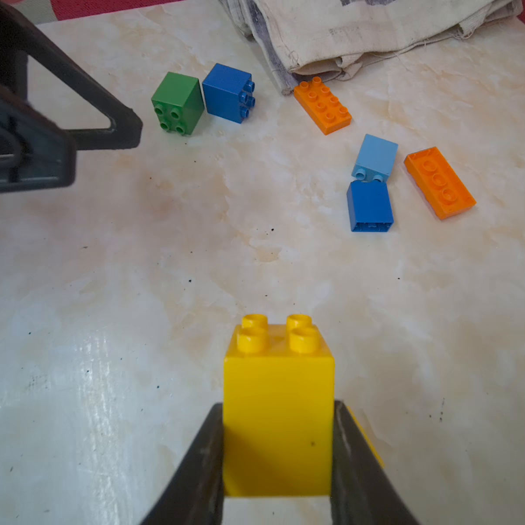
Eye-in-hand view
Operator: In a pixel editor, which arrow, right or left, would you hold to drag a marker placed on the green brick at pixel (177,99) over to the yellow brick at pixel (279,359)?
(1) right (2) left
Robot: (1)
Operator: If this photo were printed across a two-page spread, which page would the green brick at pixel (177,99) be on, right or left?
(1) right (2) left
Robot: (2)
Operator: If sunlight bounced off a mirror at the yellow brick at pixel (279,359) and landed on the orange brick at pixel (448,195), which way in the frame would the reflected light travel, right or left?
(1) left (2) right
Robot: (2)
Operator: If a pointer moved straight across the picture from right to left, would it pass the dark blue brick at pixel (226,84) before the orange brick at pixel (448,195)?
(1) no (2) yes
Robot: (1)
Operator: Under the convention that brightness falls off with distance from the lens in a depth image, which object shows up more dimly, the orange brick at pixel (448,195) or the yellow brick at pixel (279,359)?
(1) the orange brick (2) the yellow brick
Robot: (1)
